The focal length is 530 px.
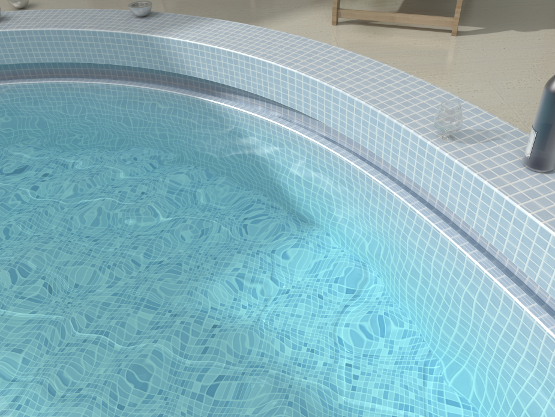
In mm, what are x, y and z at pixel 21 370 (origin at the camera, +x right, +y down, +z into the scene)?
(-790, 500, 1652)

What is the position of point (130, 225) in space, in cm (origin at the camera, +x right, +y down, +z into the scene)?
(-60, 7, 218)

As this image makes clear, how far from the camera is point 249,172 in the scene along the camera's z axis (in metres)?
2.44

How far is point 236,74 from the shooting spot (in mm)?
2780

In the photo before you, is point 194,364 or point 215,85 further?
point 215,85

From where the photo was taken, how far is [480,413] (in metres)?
1.48

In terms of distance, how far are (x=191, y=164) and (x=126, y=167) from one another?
12.1 inches

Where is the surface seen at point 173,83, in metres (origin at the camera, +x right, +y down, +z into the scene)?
(-0.63, -0.75, 3.20)

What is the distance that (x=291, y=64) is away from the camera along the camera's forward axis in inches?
100

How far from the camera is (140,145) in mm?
2666

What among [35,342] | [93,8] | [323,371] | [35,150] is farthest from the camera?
[93,8]

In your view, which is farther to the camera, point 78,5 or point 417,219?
point 78,5

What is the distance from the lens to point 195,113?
2.91 m

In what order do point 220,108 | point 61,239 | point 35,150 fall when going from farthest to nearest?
point 220,108
point 35,150
point 61,239

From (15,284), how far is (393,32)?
2339mm

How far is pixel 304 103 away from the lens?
2.55 metres

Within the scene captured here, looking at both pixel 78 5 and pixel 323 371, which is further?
pixel 78 5

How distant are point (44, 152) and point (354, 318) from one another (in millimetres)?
1795

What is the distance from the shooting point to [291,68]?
2.51 metres

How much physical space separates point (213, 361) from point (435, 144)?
1.09m

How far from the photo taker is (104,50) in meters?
3.10

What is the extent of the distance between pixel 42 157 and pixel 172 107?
740 millimetres

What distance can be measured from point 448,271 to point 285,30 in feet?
6.04
